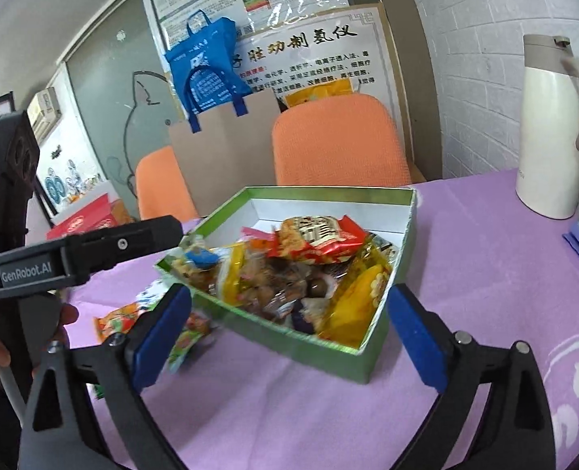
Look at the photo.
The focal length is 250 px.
At what distance from the camera does the point at [110, 48] appear? 79.0 cm.
Tell me how far it is between the point at [297, 364] and the point at [459, 86]. 83.4 cm.
What's the additional depth of the point at [459, 86] compared with the point at [297, 364]? 31.8 cm.
I'd like to know the distance between the point at [98, 301] and the point at [237, 160]. 61.2 cm.
distance camera the point at [280, 59] 78.2 cm.
